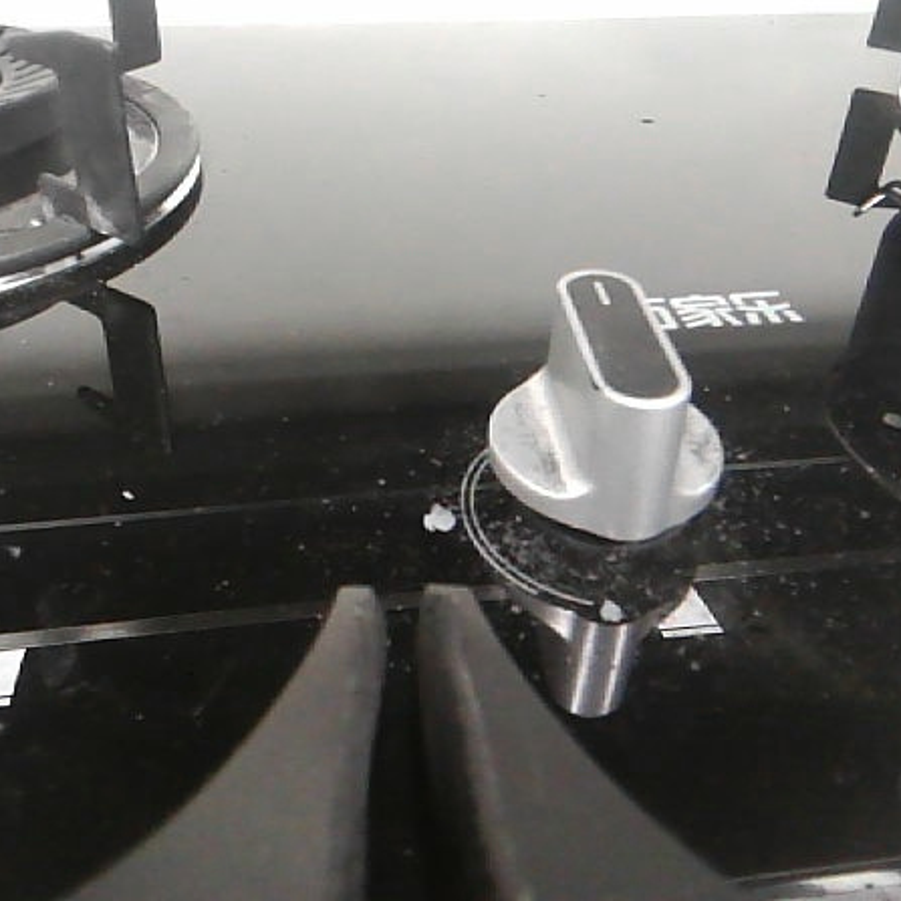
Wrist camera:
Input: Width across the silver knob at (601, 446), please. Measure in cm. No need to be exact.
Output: Approximately 4 centimetres
